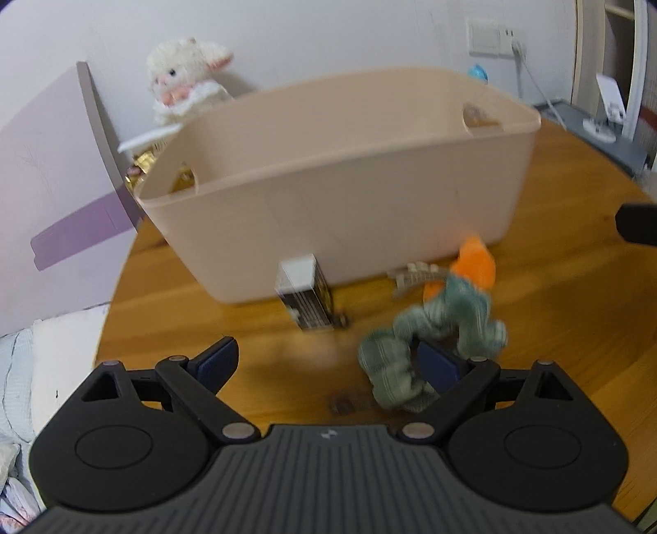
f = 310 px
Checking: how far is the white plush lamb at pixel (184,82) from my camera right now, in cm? Looks like 37.6cm.
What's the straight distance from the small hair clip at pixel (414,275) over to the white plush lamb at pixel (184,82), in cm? Approximately 44.2cm.
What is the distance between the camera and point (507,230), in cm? It's roughly 22.7cm from the lens.
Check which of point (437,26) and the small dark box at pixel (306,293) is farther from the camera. Point (437,26), I'd say.
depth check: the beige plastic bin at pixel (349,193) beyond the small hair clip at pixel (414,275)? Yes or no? No.
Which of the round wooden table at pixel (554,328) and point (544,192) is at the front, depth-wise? The round wooden table at pixel (554,328) is closest.
